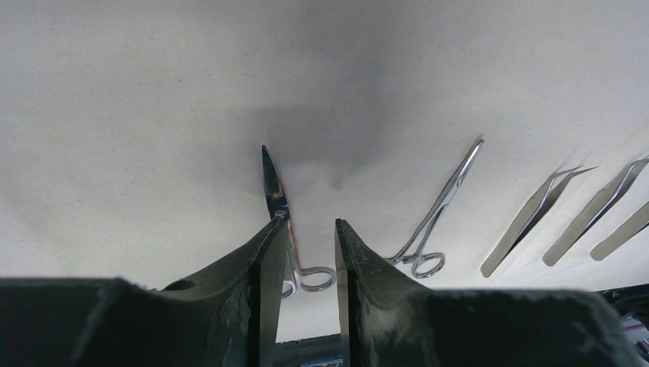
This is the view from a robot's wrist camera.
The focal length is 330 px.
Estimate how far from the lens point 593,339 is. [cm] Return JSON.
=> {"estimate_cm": 3.1}
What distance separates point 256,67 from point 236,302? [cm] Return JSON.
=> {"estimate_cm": 7.7}
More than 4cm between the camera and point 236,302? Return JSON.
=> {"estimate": true}
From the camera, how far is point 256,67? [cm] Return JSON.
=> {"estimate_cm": 10.9}
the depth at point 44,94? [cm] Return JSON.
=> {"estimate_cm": 10.1}
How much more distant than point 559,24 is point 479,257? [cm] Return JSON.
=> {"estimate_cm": 12.3}
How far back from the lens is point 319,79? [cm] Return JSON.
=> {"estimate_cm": 11.7}
